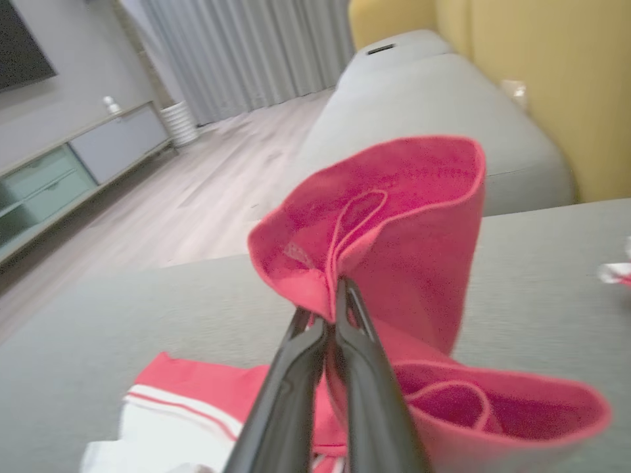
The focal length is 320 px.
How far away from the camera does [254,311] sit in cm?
34.3

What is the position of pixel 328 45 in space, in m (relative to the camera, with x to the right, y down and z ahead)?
(0.132, -1.942, 3.421)

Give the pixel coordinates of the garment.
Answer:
(393, 217)

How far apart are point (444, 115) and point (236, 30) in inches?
137.40

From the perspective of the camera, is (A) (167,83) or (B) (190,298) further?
(A) (167,83)

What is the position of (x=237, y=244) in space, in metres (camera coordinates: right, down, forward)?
(-0.313, 0.032, 1.312)

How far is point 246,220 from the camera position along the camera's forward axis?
1.47 metres

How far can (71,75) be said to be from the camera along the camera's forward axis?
102.89 inches

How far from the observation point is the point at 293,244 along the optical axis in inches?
5.97

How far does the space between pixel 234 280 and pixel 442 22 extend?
229.9cm

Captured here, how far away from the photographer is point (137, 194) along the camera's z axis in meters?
2.45

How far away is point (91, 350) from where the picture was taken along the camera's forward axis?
0.38 meters

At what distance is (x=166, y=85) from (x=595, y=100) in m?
3.79

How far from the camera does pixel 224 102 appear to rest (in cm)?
391.3

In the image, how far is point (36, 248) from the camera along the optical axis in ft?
6.96

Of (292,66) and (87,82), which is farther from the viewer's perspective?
(292,66)

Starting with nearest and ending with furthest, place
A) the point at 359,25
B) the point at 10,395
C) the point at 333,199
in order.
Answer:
the point at 333,199 → the point at 10,395 → the point at 359,25

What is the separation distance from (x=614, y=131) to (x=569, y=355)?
15.67 inches
